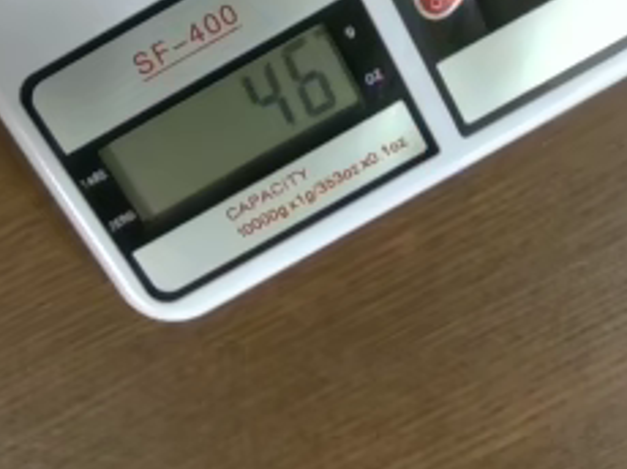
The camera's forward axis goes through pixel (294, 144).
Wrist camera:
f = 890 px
[request] Locate the display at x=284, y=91 in 3D relative to the camera. Output x, y, z in millimeters, where the axes are x right, y up, z forward.
[reply] (-1, 11, 180)
